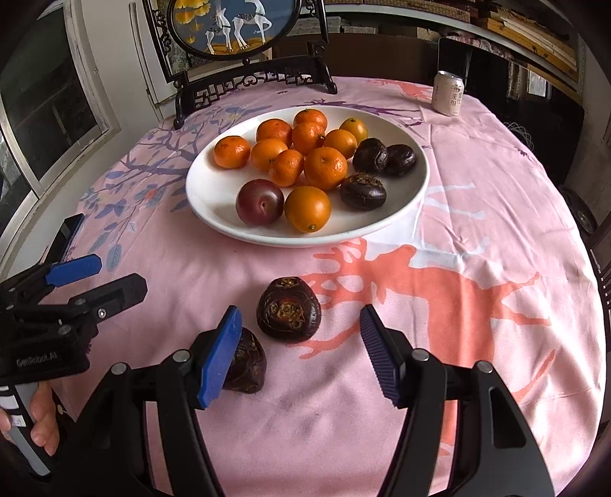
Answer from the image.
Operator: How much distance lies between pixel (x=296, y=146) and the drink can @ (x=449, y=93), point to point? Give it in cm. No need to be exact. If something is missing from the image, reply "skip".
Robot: 35 cm.
